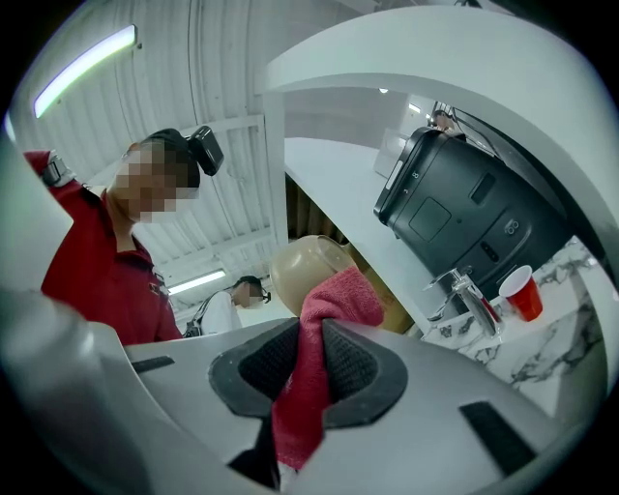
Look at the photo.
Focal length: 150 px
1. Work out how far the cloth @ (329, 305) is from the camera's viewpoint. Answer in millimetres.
109
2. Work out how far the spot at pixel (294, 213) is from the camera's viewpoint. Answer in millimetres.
2471
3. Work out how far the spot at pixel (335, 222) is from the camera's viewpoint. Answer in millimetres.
1106
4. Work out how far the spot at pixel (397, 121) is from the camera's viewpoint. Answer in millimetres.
2901
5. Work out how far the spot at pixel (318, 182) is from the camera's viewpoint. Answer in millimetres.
1341
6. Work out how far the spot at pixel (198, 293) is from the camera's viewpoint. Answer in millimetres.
2864
